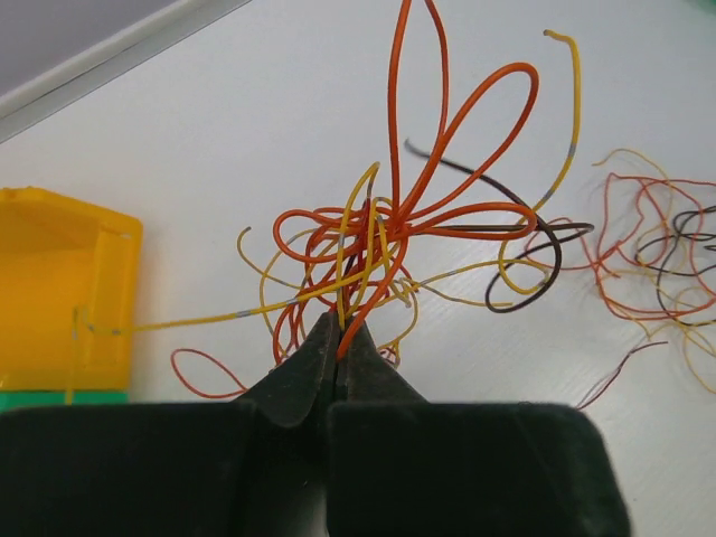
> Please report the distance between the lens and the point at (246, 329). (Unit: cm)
About 32.2cm
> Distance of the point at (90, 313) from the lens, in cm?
About 27.7cm
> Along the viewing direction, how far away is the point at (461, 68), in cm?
About 39.7cm
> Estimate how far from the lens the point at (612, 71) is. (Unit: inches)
About 15.8in
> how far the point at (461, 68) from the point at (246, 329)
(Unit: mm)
About 297mm
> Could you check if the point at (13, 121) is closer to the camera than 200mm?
Nope
